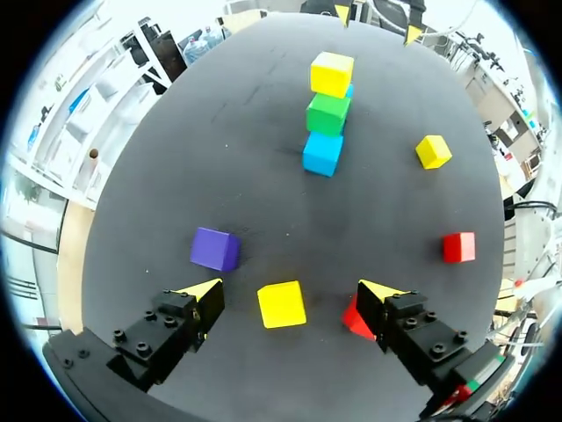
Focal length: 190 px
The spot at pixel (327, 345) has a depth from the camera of 0.13 metres.
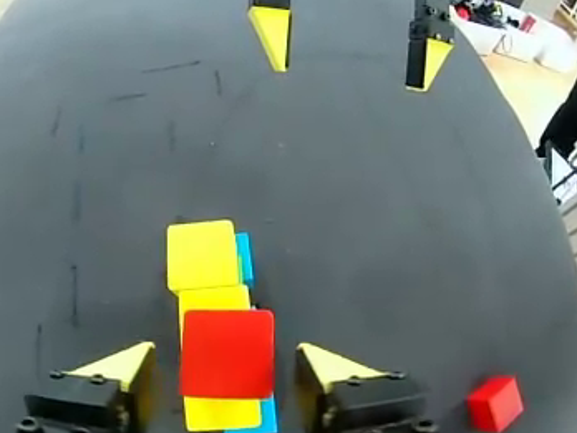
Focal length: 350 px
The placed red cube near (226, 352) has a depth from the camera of 0.11 metres.
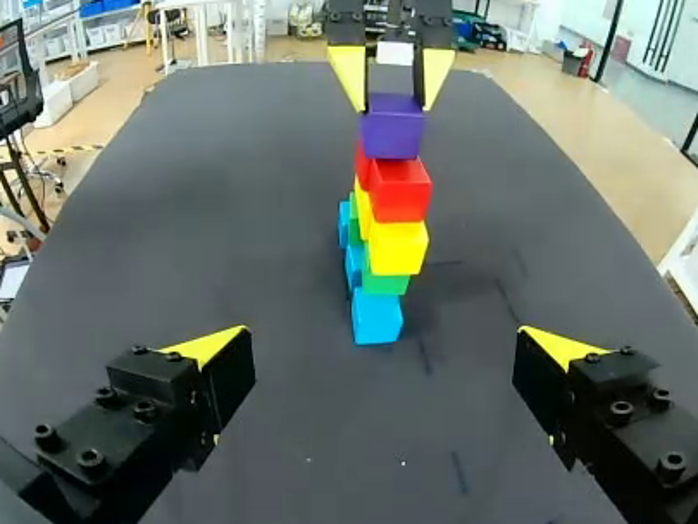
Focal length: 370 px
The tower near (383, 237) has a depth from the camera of 0.21 metres.
